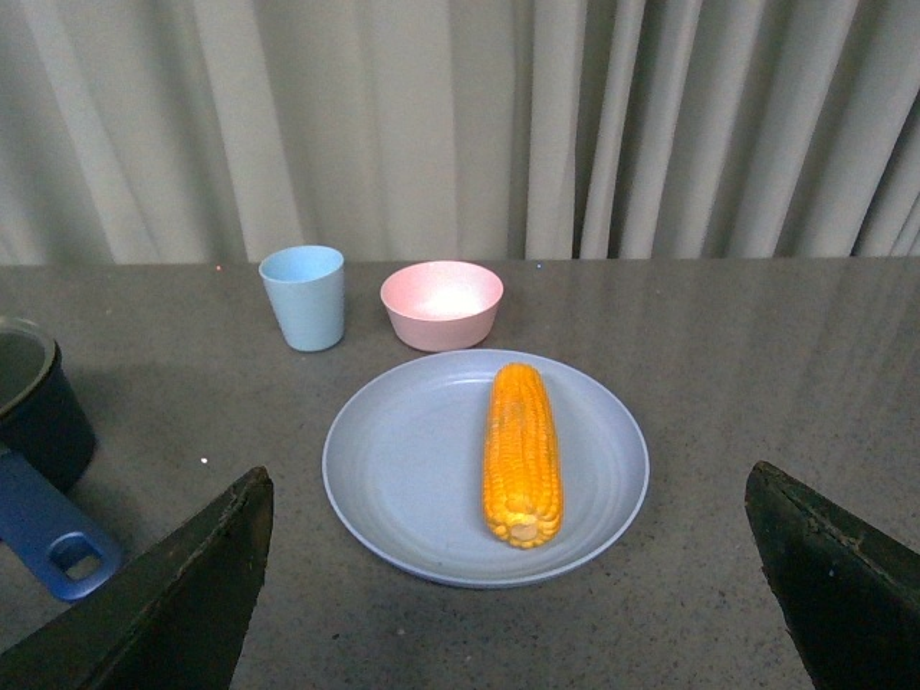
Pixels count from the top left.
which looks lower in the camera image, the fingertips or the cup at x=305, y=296 The fingertips.
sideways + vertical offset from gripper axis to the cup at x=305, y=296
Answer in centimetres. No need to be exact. Left by 15 cm, down by 14 cm.
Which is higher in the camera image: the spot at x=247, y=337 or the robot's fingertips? The spot at x=247, y=337.
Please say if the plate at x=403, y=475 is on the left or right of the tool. Left.
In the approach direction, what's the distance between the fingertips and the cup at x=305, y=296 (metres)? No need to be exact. Approximately 0.39 m.
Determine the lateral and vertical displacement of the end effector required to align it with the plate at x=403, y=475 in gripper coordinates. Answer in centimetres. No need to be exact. Left by 5 cm, down by 21 cm.
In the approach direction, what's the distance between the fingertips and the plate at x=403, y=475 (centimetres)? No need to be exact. Approximately 23 cm.
